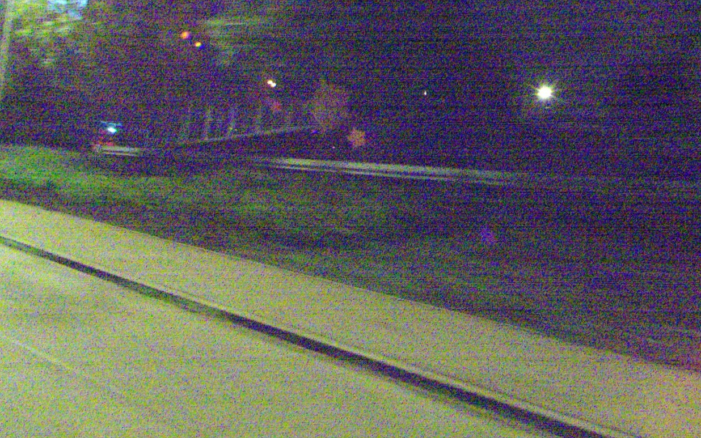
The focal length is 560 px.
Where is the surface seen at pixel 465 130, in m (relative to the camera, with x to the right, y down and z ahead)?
(4.74, -3.51, 22.51)

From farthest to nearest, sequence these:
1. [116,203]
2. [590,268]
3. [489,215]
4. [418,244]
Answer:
[116,203]
[489,215]
[418,244]
[590,268]

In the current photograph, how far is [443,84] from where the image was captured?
79.8ft

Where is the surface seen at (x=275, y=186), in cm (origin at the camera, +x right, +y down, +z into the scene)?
(-188, -82, 1443)

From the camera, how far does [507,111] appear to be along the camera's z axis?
1073 inches

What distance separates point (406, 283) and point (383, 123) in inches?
620

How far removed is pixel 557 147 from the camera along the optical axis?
63.9ft

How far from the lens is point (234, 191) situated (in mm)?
13786

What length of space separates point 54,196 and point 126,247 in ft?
22.3

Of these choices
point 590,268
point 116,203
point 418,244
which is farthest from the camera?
point 116,203

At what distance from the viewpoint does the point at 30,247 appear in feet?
28.8

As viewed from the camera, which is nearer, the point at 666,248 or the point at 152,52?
the point at 666,248

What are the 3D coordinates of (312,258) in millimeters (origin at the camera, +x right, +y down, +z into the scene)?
(-632, 645, 9582)

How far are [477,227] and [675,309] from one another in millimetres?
4135

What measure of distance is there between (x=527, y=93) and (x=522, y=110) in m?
1.43

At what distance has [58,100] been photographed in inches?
1676

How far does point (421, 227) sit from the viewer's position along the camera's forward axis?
10.4 m

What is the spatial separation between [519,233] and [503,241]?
1.33 feet

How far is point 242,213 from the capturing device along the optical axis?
11.7m

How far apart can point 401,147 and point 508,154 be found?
16.0 feet

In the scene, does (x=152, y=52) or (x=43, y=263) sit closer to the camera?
(x=43, y=263)

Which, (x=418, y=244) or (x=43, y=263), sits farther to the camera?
(x=418, y=244)

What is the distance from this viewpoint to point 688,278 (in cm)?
715
